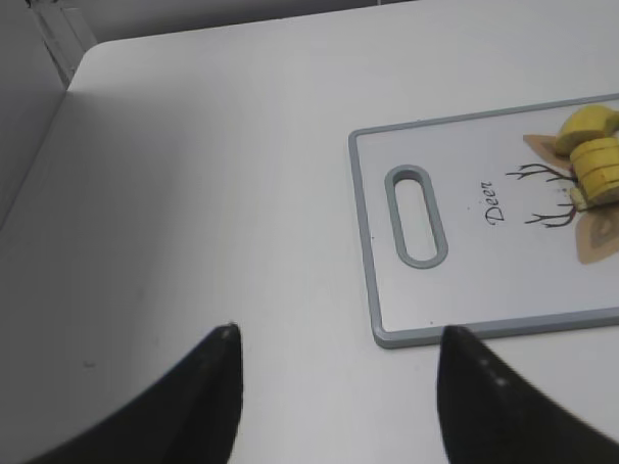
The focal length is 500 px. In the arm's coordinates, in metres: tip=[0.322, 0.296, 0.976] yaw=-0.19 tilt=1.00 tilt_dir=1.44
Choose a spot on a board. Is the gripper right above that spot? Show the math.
Board: at (490, 257)
Spot straight below the gripper: below the picture
Gap right in the picture ≈ 0.102 m
Gap up in the picture ≈ 0.168 m
Picture right, in the arm's axes = (cos(yaw), sin(yaw)) = (cos(-0.19), sin(-0.19)) = (0.982, -0.189)
Picture up, in the arm's axes = (-sin(yaw), cos(yaw)) = (0.189, 0.982)
Move = gap right · picture right + gap up · picture up = 0.102 · (0.982, -0.189) + 0.168 · (0.189, 0.982) = (0.132, 0.146) m
Target = tip + move = (0.322, 0.296) + (0.132, 0.146) = (0.454, 0.442) m
Distance to move = √(0.132² + 0.146²) = 0.197 m
Lined up (within 0.02 m)? 0.197 ≥ 0.02, so no
